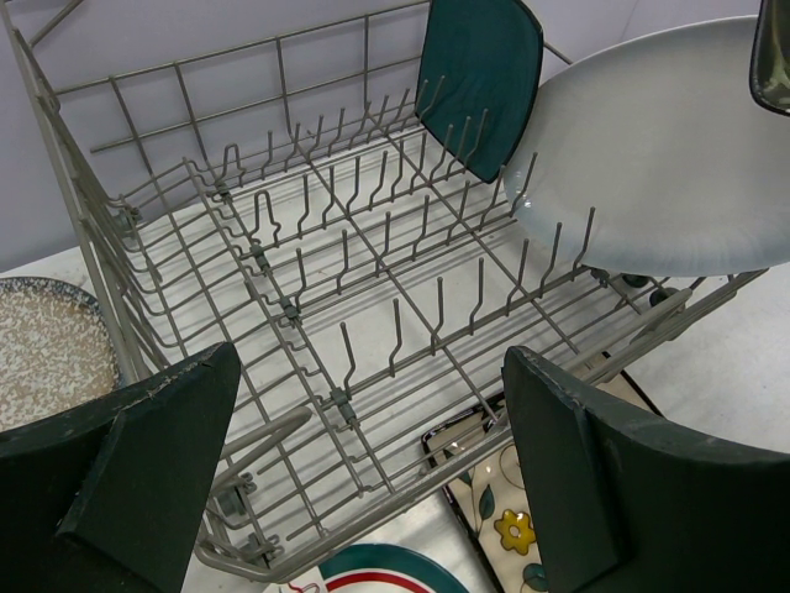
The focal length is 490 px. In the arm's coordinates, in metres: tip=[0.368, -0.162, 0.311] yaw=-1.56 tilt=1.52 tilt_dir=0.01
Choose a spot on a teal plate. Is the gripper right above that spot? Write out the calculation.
Teal plate: pixel (482, 62)
Going straight down, the gripper lands at: (361, 541)
Error right in the picture: about 0.108 m
Error up in the picture: about 0.419 m
Picture right, in the arm's axes = (cos(yaw), sin(yaw)) = (cos(-1.56), sin(-1.56)) = (0.011, -1.000)
Picture up, in the arm's axes = (-sin(yaw), cos(yaw)) = (1.000, 0.011)
Move = error right * picture right + error up * picture up = 0.108 * (0.011, -1.000) + 0.419 * (1.000, 0.011) = (0.420, -0.103) m
Target = tip + move = (0.368, -0.162) + (0.420, -0.103) = (0.788, -0.265) m
Length of the move = sqrt(0.420^2 + (-0.103)^2) = 0.432 m
Lined up (within 0.02 m)? 0.432 >= 0.02, so no
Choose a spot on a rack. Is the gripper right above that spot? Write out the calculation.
Rack: pixel (372, 278)
Going straight down, the gripper lands at: (361, 541)
Error right in the picture: about 0.002 m
Error up in the picture: about 0.257 m
Picture right, in the arm's axes = (cos(yaw), sin(yaw)) = (cos(-1.56), sin(-1.56)) = (0.011, -1.000)
Picture up, in the arm's axes = (-sin(yaw), cos(yaw)) = (1.000, 0.011)
Move = error right * picture right + error up * picture up = 0.002 * (0.011, -1.000) + 0.257 * (1.000, 0.011) = (0.257, 0.001) m
Target = tip + move = (0.368, -0.162) + (0.257, 0.001) = (0.625, -0.161) m
Length of the move = sqrt(0.257^2 + 0.001^2) = 0.257 m
Lined up (within 0.02 m)? 0.257 >= 0.02, so no
